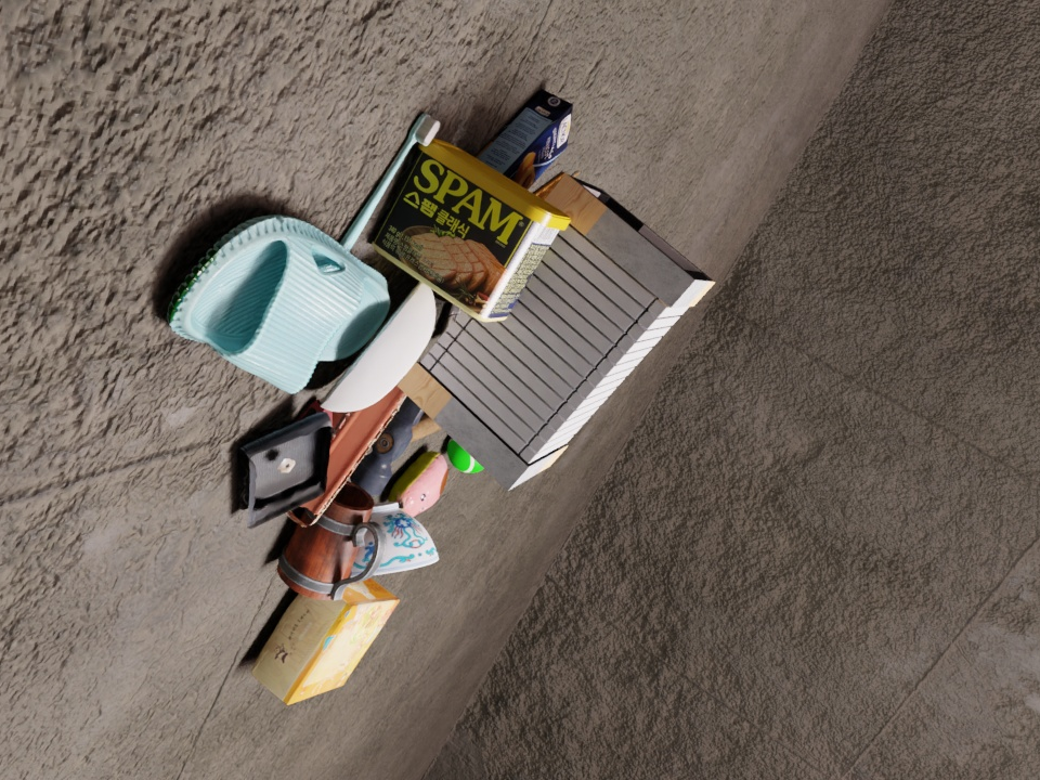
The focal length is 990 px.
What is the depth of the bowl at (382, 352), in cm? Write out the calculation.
Opposite edges: (431, 290), (330, 412)
True size ≈ 14.5 cm
Size in pixels = sqrt((431 - 330)^2 + (412 - 290)^2) = 158 px
Distance from the camera = focal length * true size / size in pixels = 990 * 14.5 / 158 = 90.9 cm
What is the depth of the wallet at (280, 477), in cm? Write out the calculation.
Opposite edges: (327, 413), (250, 528)
True size ≈ 12.8 cm
Size in pixels = sqrt((327 - 250)^2 + (528 - 413)^2) = 138 px
Distance from the camera = focal length * true size / size in pixels = 990 * 12.8 / 138 = 91.8 cm
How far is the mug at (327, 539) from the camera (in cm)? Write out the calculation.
Opposite edges: (282, 580), (374, 500)
True size ≈ 13.0 cm
Size in pixels = sqrt((374 - 282)^2 + (580 - 500)^2) = 122 px
Distance from the camera = focal length * true size / size in pixels = 990 * 13.0 / 122 = 105.5 cm
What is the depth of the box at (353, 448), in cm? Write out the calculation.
Opposite edges: (396, 387), (298, 525)
True size ≈ 17.2 cm
Size in pixels = sqrt((396 - 298)^2 + (525 - 387)^2) = 169 px
Distance from the camera = focal length * true size / size in pixels = 990 * 17.2 / 169 = 100.8 cm
